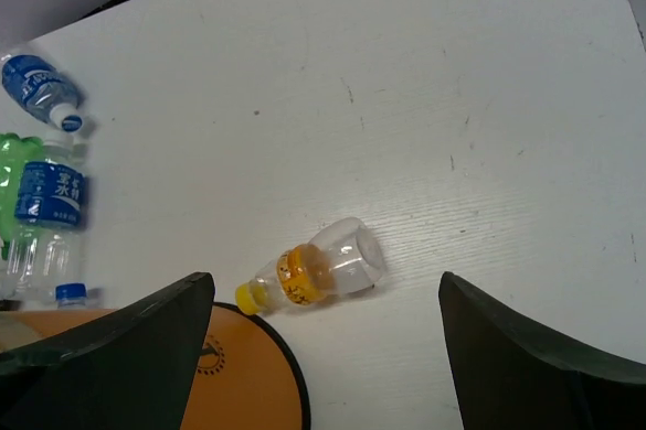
How far past the fingertips, in the pointing direction, is the yellow cap? Reply in plain English.
13.6 centimeters along the approach axis.
If you want to line up with the yellow cap, is it a left or a right move? Reply in plain English.
Should be left.
Am I, at my fingertips, closer than 34 centimeters to the yellow-capped bottle? (yes/no)
Yes.
